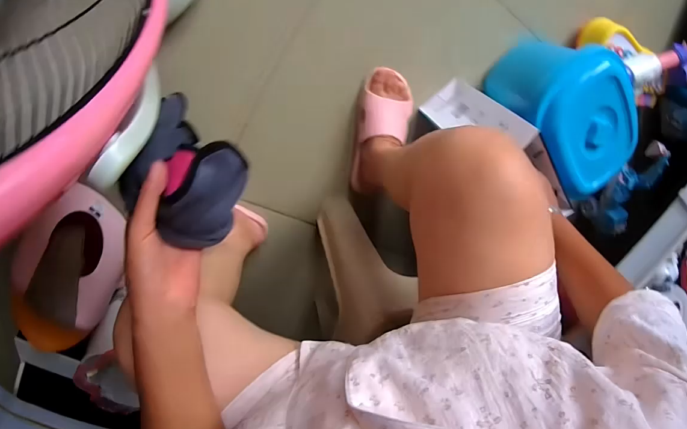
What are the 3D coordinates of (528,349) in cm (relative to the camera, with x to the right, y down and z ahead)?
(11.4, 8.5, 20.1)

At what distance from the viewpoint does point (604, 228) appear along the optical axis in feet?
2.962

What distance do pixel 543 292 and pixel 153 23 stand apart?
0.430 meters

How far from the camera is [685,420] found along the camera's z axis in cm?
10.4

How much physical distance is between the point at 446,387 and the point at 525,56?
0.599m

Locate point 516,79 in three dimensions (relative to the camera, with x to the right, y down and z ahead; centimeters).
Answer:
(30.9, -25.3, 59.6)

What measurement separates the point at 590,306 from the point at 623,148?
0.425 m

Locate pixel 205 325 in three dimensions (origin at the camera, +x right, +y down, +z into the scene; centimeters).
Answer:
(-14.0, 10.6, 33.8)

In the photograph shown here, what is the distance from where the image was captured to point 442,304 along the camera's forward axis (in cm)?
34.4

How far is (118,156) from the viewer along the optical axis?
223mm

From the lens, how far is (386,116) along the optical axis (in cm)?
66.6

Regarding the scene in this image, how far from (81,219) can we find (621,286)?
833 millimetres

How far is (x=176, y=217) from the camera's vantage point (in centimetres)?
28.4

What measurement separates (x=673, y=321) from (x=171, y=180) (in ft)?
1.456

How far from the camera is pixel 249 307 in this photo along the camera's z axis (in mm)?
945

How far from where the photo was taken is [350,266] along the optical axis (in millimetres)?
615

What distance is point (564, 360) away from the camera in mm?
179
